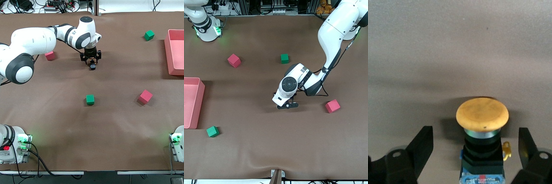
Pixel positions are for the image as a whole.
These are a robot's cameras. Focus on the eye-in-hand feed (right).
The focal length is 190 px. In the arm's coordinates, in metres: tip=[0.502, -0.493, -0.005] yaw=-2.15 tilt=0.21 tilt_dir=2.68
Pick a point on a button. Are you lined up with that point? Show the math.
Button: pixel (482, 119)
Where the gripper would land: (475, 141)
Gap right in the image ≈ 0.007 m
Gap up in the image ≈ 0.037 m
Image right, in the arm's axes = (cos(yaw), sin(yaw)) = (cos(-2.15), sin(-2.15)) = (-0.547, -0.837)
Image up, in the arm's axes = (-sin(yaw), cos(yaw)) = (0.837, -0.547)
Move = gap right · image right + gap up · image up = 0.007 · (-0.547, -0.837) + 0.037 · (0.837, -0.547) = (0.027, -0.026) m
Target = tip + move = (0.502, -0.493) + (0.027, -0.026) = (0.529, -0.519) m
Length of the move = √(0.027² + (-0.026)²) = 0.037 m
Lined up (within 0.02 m)? 0.037 ≥ 0.02, so no
